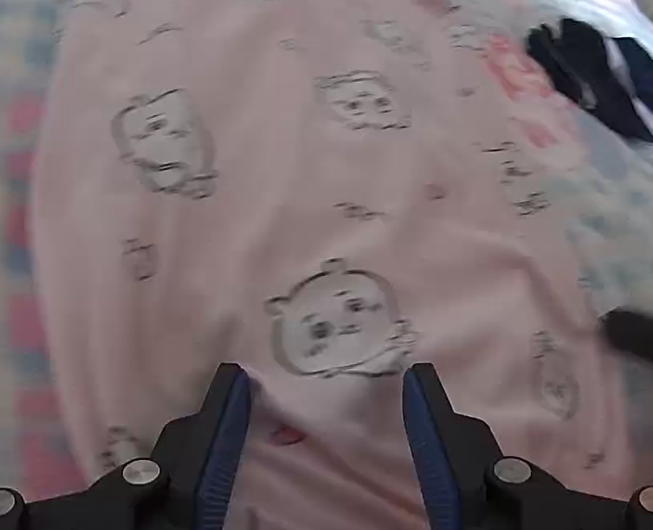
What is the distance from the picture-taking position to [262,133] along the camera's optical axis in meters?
0.169

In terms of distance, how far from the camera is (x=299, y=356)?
133 mm

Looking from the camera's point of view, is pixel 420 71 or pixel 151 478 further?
pixel 420 71

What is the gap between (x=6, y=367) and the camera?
10.1 cm

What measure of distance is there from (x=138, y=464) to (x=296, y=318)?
0.224 feet

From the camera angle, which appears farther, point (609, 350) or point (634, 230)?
point (634, 230)

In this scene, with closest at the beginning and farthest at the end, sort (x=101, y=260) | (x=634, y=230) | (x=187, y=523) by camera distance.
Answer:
(x=187, y=523) → (x=101, y=260) → (x=634, y=230)

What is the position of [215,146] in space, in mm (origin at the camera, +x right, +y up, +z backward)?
(-37, 39, -158)

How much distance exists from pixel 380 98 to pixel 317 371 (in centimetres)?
13.0

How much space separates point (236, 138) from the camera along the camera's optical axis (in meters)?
0.163

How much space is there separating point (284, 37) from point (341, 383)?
156 millimetres

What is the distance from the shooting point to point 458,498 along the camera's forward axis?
0.250 feet

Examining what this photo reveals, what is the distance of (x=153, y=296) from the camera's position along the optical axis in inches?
4.91

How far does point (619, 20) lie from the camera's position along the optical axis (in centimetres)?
62.2

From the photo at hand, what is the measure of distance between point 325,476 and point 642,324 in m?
0.158

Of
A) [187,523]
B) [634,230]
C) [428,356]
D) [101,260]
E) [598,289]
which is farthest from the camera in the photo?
[634,230]

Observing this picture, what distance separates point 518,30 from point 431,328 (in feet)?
1.486

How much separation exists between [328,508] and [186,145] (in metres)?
0.117

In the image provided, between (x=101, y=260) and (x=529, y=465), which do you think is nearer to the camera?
(x=529, y=465)

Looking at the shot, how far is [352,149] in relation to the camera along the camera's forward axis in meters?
0.182

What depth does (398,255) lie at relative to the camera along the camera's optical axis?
16.3 cm

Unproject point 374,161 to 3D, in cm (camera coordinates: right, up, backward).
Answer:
(1.8, 3.9, -18.3)

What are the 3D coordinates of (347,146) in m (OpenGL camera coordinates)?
(0.008, 0.044, -0.182)
